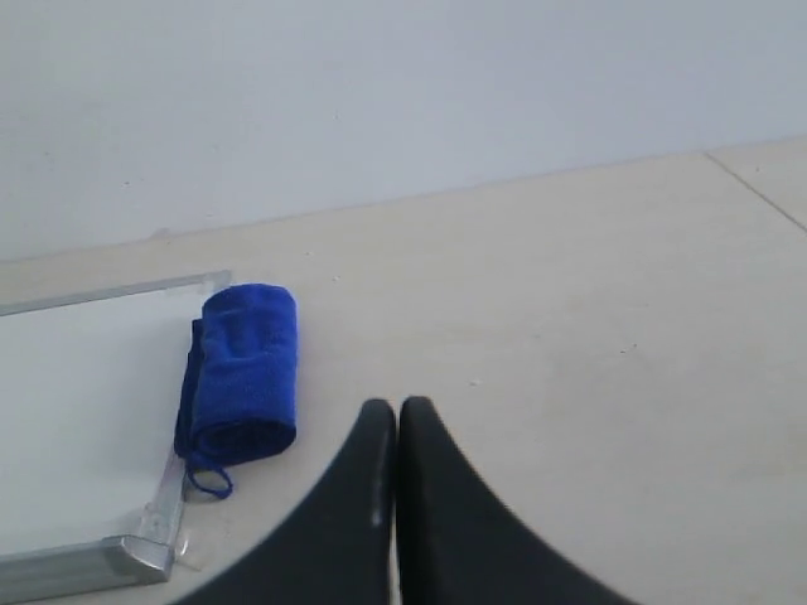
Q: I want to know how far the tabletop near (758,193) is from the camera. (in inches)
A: Approximately 23.3 in
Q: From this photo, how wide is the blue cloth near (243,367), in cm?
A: Approximately 8.0 cm
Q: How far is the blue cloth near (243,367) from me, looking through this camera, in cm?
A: Approximately 41.3 cm
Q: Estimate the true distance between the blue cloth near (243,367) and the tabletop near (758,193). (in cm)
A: Approximately 49.5 cm
